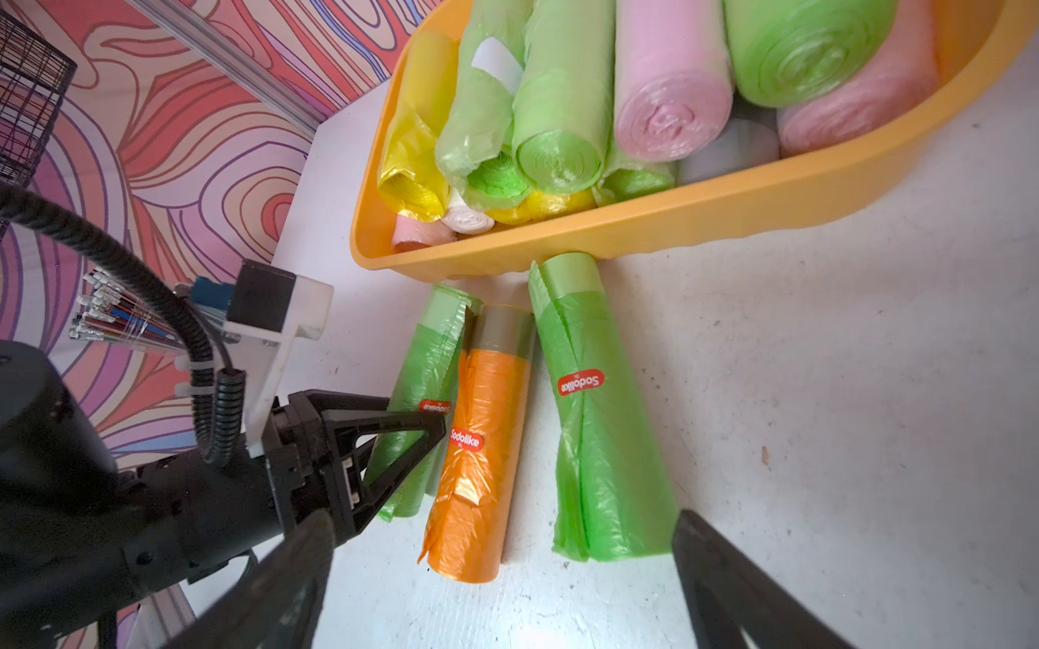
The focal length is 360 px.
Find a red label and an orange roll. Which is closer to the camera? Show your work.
Red label: pixel (586, 379), depth ≈ 18.4 cm
Orange roll: pixel (463, 544), depth ≈ 20.6 cm
Depths: 18.4 < 20.6
Answer: red label
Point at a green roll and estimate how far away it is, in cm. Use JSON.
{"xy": [799, 44], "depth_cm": 12.9}
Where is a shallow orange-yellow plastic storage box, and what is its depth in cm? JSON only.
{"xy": [806, 190], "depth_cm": 13.4}
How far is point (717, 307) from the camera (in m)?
0.194
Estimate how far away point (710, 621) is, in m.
0.082
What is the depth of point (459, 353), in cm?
24.7
